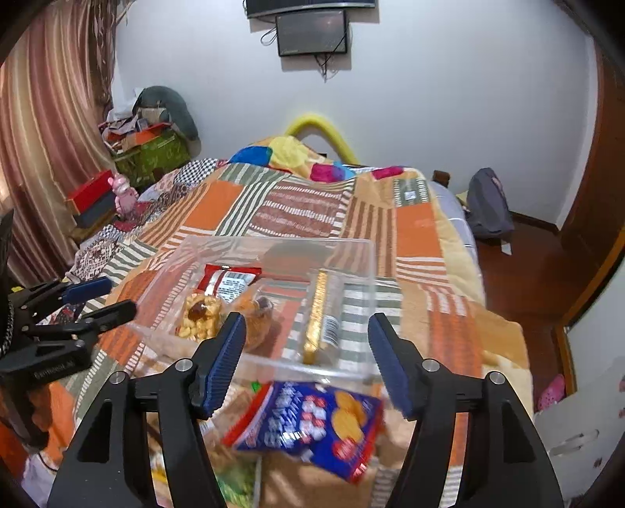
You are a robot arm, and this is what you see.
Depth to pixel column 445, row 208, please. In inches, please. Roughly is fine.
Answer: ~21 inches.
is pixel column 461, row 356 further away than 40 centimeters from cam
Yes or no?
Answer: No.
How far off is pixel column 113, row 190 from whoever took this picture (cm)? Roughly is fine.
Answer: ~82 centimeters.
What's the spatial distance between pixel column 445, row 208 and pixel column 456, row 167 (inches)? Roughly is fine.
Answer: ~43 inches.
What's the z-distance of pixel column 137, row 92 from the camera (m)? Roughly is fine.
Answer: ~1.14 meters.
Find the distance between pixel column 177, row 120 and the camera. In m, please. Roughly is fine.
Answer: ~1.33 meters.
